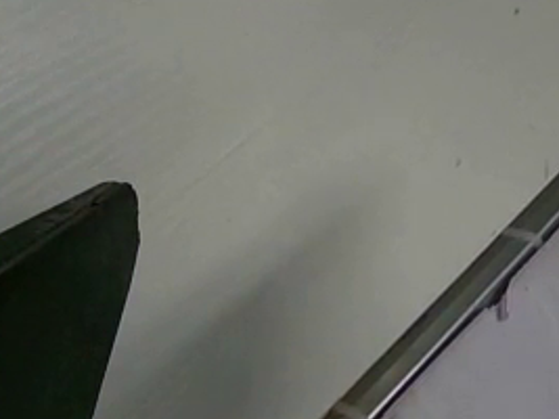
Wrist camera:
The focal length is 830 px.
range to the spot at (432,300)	0.30m
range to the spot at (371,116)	0.27m
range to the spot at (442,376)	0.30m
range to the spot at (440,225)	0.29m
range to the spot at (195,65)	0.23m
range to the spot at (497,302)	0.31m
